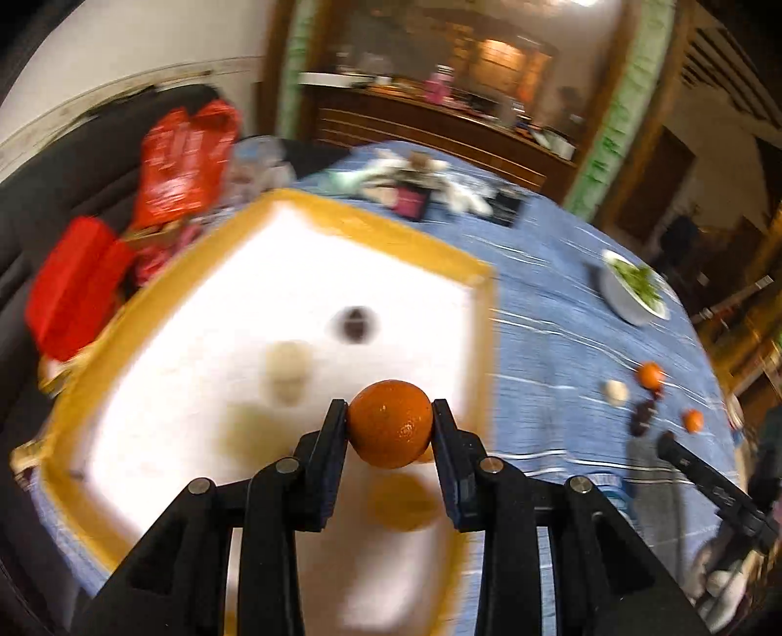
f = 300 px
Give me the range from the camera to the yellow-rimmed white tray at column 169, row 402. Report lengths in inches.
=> 5.8 in
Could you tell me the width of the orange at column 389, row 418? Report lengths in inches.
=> 1.2 in
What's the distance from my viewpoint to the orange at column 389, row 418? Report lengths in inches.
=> 3.9 in
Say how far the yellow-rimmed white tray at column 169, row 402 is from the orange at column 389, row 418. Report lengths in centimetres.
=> 14.8 cm
